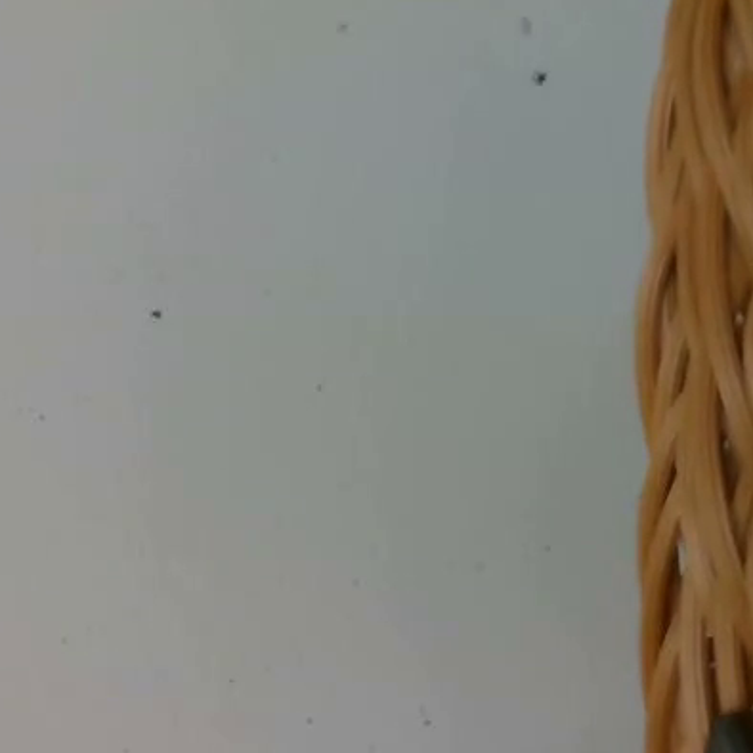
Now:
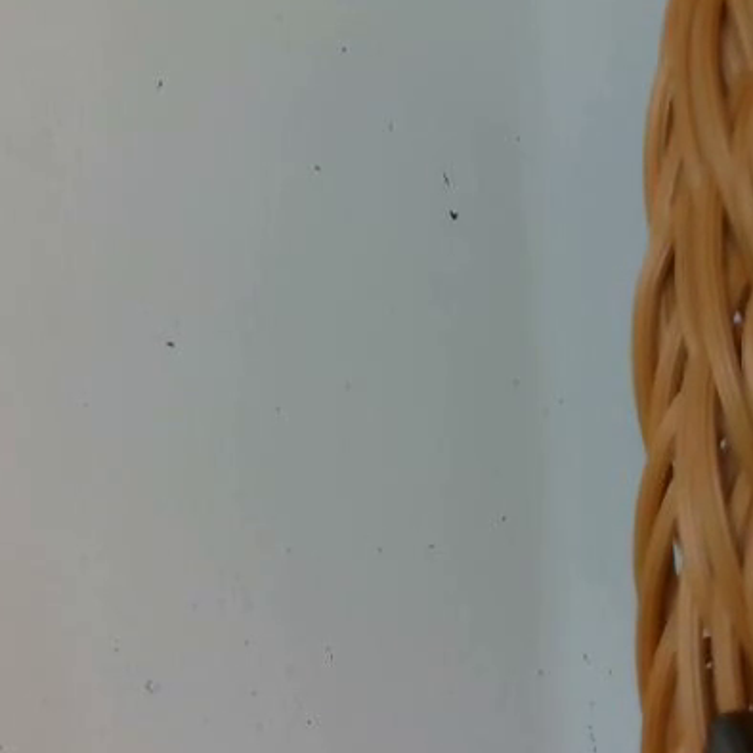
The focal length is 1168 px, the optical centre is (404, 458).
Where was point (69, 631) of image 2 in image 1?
[60, 751]
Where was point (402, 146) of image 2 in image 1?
[446, 6]
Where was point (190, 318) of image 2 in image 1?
[179, 281]
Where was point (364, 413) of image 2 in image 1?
[436, 384]
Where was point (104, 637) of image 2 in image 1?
[111, 751]
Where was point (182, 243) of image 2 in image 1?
[156, 176]
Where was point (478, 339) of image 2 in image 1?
[578, 262]
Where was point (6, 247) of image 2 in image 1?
out of view
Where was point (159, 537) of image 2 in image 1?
[173, 598]
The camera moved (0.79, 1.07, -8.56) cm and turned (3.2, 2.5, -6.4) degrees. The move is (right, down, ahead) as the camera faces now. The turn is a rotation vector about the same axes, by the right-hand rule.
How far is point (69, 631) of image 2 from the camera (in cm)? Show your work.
Same point in image 1: (60, 751)
Lens distortion: small
Without the rotation = (60, 751) rotated by (-3.2, -2.5, 6.4) degrees = (-37, 782)
Disparity in y = 782 - 631 = 151 px
Pixels from centre = 782 - 458 = 324 px
Depth = (focal length * move down - pixels from centre * move ahead) / disparity = (1168 * 1.07 - 324 * (-8.56)) / 151 = (1249.76 - (-2773.44)) / 151 = 4023.2 / 151 = 26.6 cm
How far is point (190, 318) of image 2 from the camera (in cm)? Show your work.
Same point in image 1: (179, 281)
Lens distortion: small
Without the rotation = (179, 281) rotated by (-3.2, -2.5, 6.4) degrees = (145, 319)
Disparity in x = 145 - 190 = -45 px
Pixels from centre = 145 - 404 = -259 px
Depth = (focal length * move right - pixels from centre * move ahead) / disparity = (1168 * 0.79 - (-259) * (-8.56)) / (-45) = (922.72 - 2217.04) / (-45) = -1294.32 / (-45) = 28.8 cm
